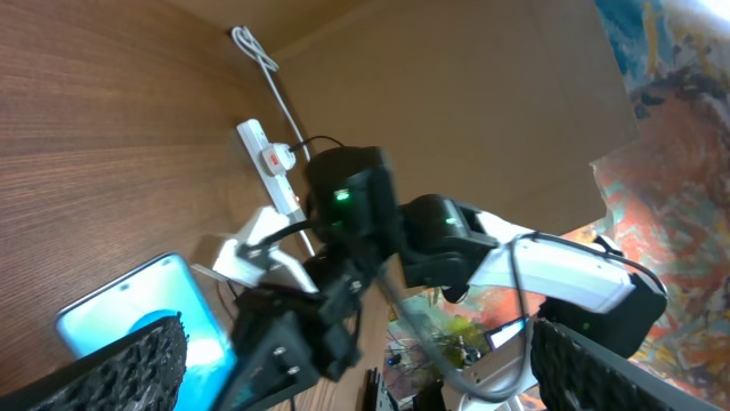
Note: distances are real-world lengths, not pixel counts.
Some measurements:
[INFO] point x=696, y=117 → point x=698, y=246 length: 88.8cm
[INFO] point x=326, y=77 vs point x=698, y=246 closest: point x=326, y=77
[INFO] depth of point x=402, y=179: 101.6cm
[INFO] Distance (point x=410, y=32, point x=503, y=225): 73.1cm
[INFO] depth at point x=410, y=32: 92.1cm
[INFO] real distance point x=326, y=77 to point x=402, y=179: 33.8cm
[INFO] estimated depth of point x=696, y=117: 243.0cm
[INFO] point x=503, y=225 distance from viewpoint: 34.7cm
